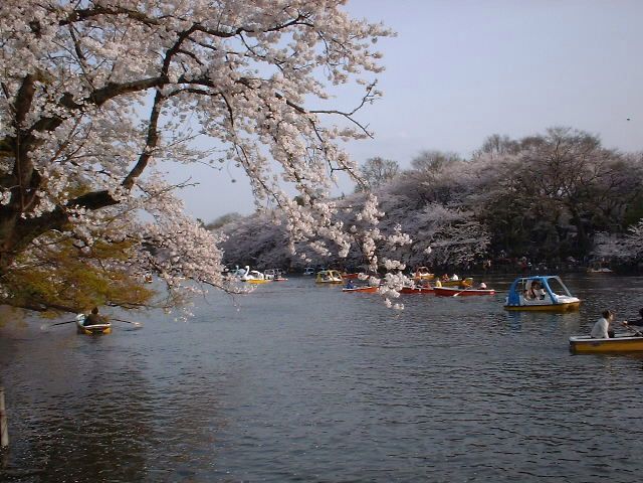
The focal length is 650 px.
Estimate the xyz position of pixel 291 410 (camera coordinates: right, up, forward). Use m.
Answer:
(-0.62, -3.53, 13.67)

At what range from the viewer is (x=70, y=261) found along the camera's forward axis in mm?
15555

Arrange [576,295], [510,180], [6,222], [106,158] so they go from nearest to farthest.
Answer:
[6,222] < [106,158] < [576,295] < [510,180]

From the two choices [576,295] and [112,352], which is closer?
[112,352]

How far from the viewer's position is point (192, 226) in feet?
49.6

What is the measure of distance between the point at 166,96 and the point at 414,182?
6125 centimetres

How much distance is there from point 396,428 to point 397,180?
203ft

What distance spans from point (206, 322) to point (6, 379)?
13502 mm

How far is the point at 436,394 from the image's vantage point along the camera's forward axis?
1444 cm

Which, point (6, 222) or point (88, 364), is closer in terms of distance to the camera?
point (6, 222)

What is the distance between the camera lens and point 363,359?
63.1ft

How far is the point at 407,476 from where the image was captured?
975cm

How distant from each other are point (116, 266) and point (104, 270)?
0.67 m

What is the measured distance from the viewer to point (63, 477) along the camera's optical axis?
10109 mm

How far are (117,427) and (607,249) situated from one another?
4704 cm

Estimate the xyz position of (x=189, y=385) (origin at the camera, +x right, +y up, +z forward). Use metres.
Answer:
(-3.37, -3.67, 16.61)

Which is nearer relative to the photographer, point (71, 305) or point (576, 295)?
point (71, 305)

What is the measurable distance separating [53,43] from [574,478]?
908cm

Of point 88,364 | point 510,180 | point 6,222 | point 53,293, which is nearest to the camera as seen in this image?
point 6,222

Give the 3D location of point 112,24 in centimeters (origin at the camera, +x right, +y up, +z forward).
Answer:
(-277, 286, 862)

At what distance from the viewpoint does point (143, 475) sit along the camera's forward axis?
10.1 metres

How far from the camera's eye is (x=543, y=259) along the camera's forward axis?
193 feet

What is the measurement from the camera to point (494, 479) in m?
9.52
